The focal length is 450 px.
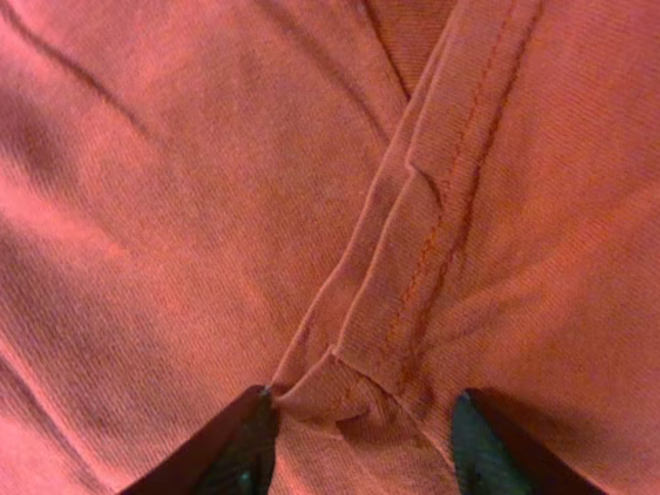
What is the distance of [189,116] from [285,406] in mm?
63

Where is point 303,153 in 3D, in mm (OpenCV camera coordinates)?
(-5, -20, 94)

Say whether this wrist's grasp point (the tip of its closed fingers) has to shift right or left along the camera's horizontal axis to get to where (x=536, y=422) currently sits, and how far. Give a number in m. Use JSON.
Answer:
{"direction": "right", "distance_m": 0.036}

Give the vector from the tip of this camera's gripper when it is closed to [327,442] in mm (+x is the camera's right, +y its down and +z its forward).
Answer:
(-7, 7, 0)

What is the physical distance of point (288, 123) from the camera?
0.094 m

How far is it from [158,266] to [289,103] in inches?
1.71

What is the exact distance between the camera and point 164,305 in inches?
3.80

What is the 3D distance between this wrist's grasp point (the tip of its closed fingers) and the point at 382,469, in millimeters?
15

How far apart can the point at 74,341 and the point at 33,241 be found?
22 millimetres

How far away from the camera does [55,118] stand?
0.094m

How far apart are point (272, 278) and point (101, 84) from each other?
0.053 metres

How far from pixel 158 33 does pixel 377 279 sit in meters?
0.067

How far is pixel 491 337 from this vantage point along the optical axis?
0.092 metres

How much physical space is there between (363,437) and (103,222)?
0.070 metres

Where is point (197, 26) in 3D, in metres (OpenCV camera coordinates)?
(-0.026, -0.044, 0.091)

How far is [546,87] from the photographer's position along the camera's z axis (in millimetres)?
86

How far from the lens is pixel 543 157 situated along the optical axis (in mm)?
87

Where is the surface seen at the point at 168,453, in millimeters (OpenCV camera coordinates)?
(-35, 44, 99)

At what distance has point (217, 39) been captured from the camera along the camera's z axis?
3.58 inches

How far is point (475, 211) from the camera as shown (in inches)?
3.62

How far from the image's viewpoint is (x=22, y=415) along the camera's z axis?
0.097 meters
